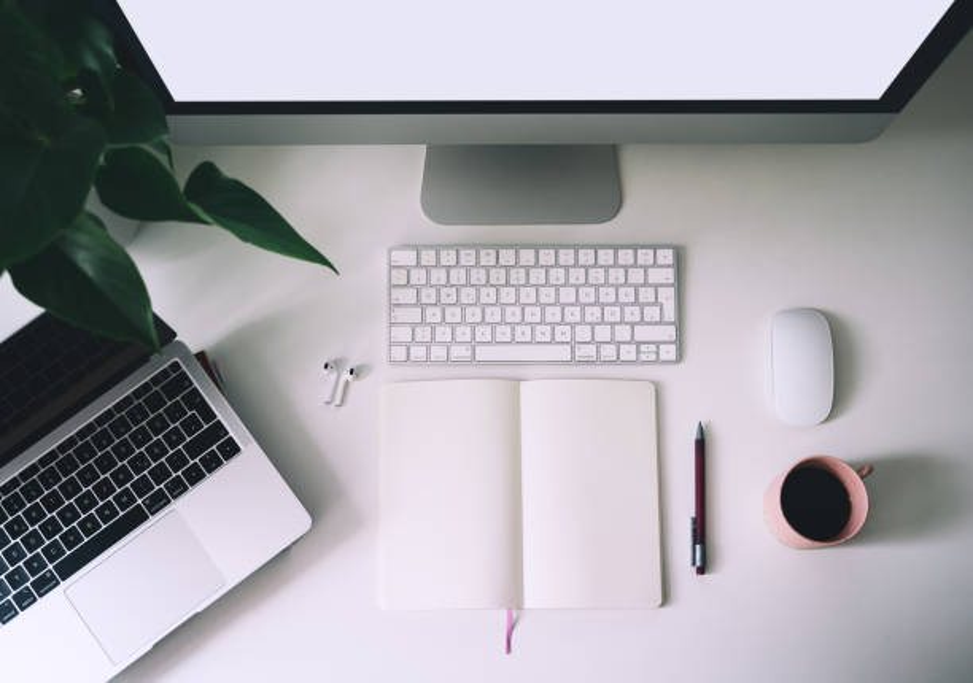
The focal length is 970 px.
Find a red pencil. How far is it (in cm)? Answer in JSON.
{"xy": [700, 504], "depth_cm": 91.3}
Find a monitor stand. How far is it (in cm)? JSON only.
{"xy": [520, 185], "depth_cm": 94.9}
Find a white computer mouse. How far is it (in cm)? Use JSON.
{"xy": [802, 366], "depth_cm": 92.4}
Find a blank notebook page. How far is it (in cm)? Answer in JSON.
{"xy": [590, 494], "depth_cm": 91.3}
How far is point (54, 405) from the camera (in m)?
0.854
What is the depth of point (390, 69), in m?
0.778
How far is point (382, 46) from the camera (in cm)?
76.0
